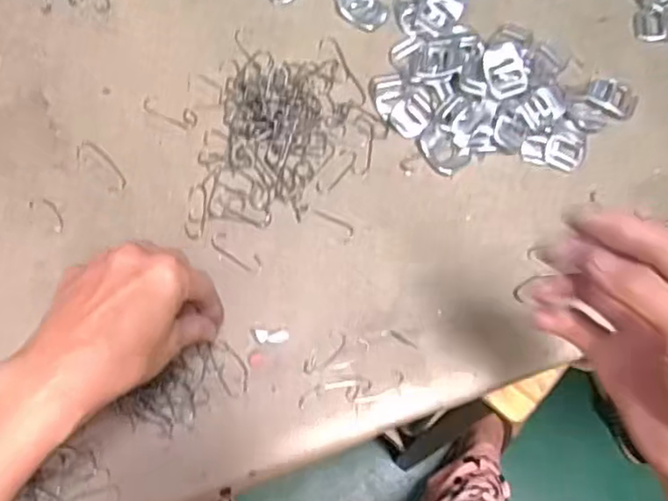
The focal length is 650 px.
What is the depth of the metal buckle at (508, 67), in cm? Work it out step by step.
Opposite edges: (497, 45), (517, 95)
Actual size ≈ 4.0 cm
Size in the image = √((517 - 497)² + (95 - 45)²) = 54 px
Depth = focal length · actual size / size in the image = 650 · 4.0 / 54 = 48.1 cm
